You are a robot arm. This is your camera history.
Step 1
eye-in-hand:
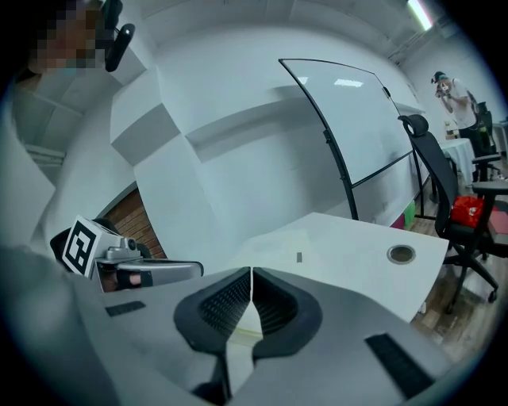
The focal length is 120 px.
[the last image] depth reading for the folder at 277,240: 37 cm
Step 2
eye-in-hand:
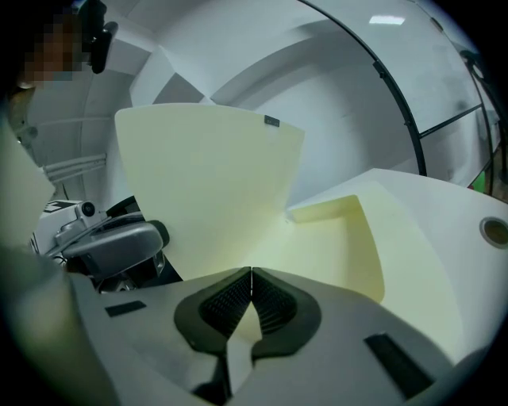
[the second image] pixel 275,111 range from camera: 56 cm
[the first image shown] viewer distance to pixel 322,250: 30 cm
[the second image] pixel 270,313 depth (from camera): 8 cm
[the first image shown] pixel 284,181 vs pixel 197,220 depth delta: 19 cm
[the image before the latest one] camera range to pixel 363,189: 83 cm
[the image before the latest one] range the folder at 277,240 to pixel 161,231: 65 cm
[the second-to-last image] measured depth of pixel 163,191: 57 cm
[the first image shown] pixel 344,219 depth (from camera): 41 cm
